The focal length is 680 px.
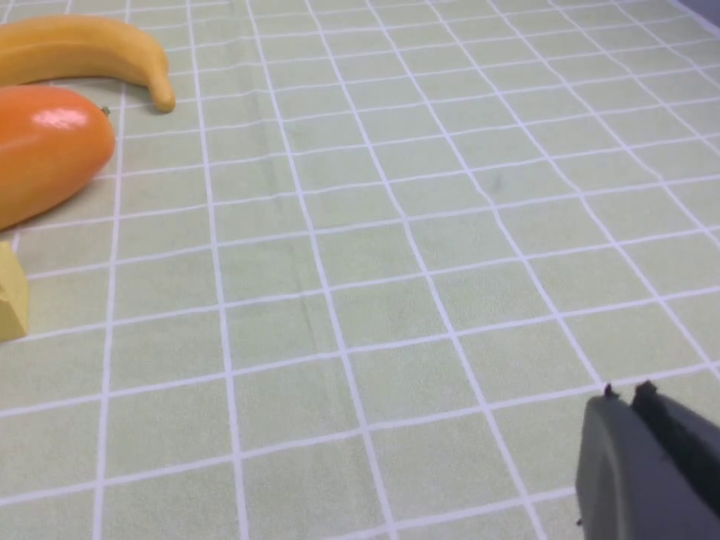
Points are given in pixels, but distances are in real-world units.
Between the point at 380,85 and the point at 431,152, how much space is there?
0.085 m

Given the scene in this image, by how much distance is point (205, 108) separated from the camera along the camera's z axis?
439mm

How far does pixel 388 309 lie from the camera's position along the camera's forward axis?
30.6 cm

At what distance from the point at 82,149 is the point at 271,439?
0.189 meters

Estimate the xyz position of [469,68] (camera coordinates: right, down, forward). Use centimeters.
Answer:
(7.4, -13.7, 46.8)

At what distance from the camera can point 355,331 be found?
29.7 centimetres

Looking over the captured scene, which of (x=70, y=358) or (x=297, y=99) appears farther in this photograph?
(x=297, y=99)

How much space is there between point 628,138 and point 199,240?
252 millimetres

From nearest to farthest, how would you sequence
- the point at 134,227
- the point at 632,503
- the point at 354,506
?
the point at 632,503, the point at 354,506, the point at 134,227

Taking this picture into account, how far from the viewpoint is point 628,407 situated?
0.341 feet

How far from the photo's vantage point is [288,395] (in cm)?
27.1

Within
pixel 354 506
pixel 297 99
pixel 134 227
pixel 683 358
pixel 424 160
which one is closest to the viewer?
pixel 354 506

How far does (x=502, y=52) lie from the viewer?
0.482 m

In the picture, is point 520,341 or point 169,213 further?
point 169,213

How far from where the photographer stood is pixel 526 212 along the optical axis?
0.354 metres

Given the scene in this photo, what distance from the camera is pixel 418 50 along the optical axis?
490mm

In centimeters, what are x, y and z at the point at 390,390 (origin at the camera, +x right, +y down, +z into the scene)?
(1.2, 4.9, 27.3)

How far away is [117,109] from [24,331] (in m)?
0.197

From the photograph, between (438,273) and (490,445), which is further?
(438,273)

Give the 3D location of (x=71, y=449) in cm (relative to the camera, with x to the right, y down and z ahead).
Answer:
(-10.7, 6.7, 25.2)

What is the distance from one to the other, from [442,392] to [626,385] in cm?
7.3

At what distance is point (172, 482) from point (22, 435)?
0.064 metres

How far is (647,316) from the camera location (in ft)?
0.982
